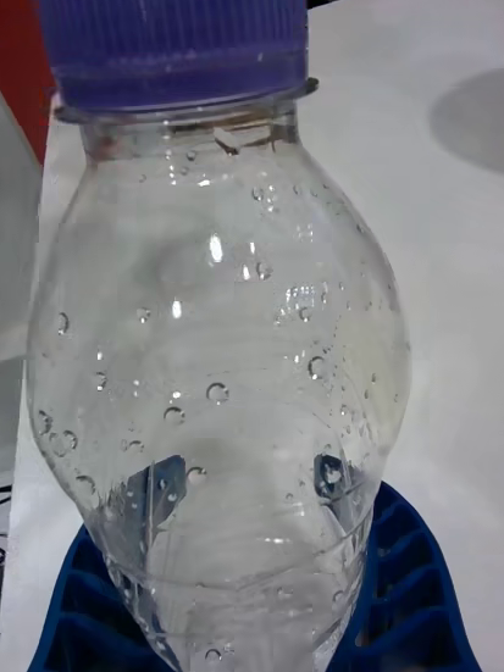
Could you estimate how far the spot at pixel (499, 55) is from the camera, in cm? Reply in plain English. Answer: The spot at pixel (499, 55) lies at roughly 52.1 cm from the camera.
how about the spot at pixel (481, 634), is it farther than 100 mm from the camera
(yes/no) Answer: yes
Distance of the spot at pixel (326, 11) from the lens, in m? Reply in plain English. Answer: Seen from the camera, the spot at pixel (326, 11) lies at a depth of 0.734 m.
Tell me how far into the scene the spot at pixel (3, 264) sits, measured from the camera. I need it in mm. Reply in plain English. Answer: The camera sees the spot at pixel (3, 264) at a depth of 1000 mm.
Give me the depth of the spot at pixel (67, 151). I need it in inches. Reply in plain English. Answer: Relative to the camera, the spot at pixel (67, 151) sits at a depth of 22.7 in.
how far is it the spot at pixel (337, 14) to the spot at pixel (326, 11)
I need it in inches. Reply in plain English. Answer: Straight-line distance, the spot at pixel (337, 14) to the spot at pixel (326, 11): 1.1 in.
